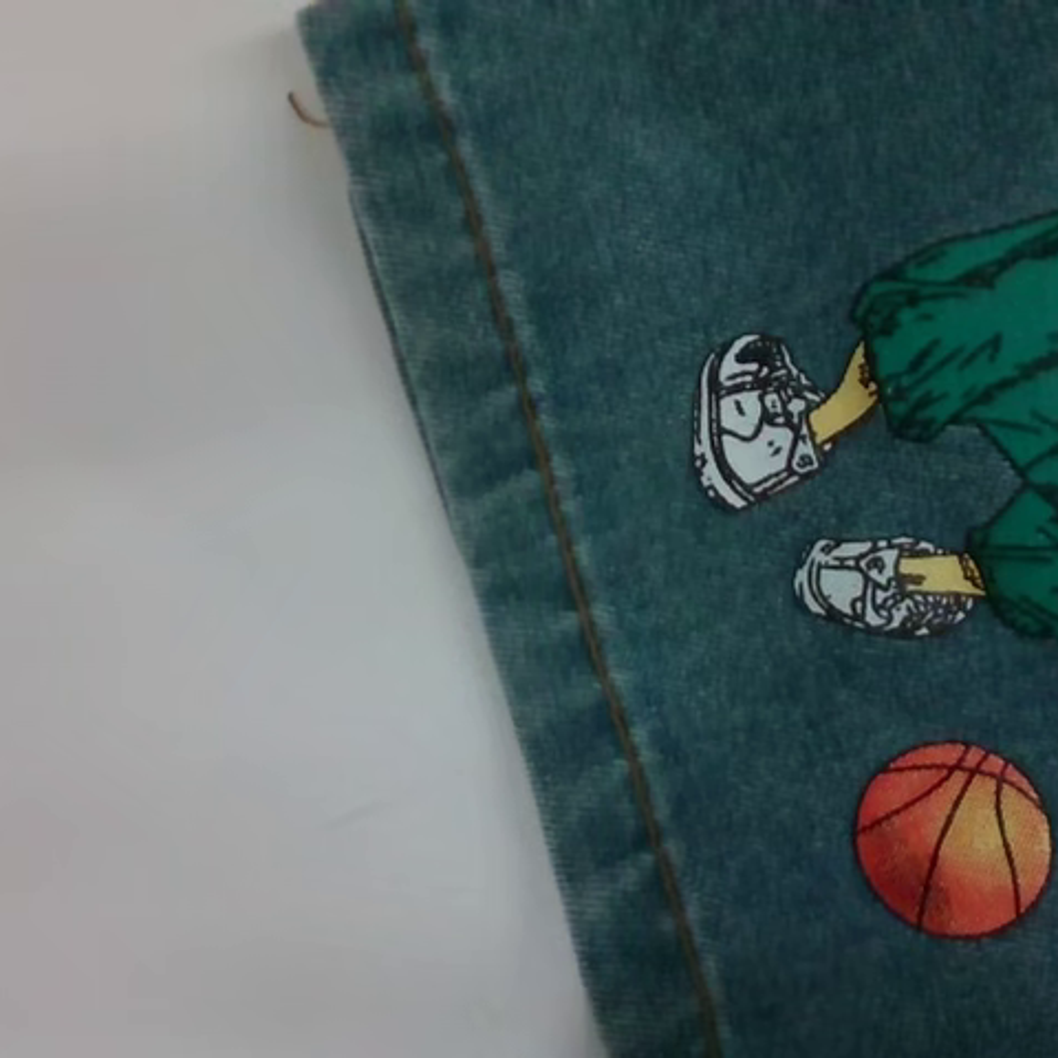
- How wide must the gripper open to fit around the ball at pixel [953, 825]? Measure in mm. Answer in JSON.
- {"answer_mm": 27}
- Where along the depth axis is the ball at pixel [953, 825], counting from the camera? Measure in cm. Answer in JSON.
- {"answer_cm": 19}
